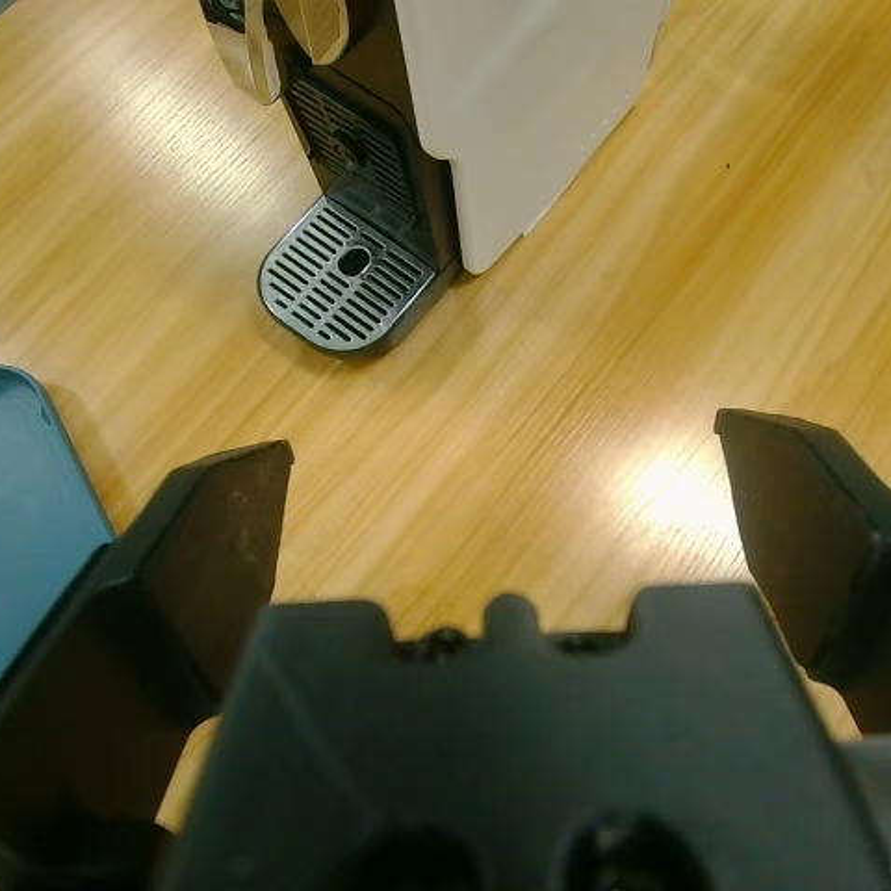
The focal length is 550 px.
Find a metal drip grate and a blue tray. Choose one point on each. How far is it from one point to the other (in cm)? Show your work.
Metal drip grate: pixel (340, 283), depth: about 30.6 cm
Blue tray: pixel (2, 518), depth: about 29.8 cm
Difference in the image plane: about 22.5 cm
Depth difference = 30.6 - 29.8 = 0.8 cm
Total distance = sqrt(difference in the image plane^2 + depth difference^2) = sqrt(22.5^2 + 0.8^2) = 22.5 cm
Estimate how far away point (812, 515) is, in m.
0.087
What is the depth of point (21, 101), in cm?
36.2
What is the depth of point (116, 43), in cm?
37.2
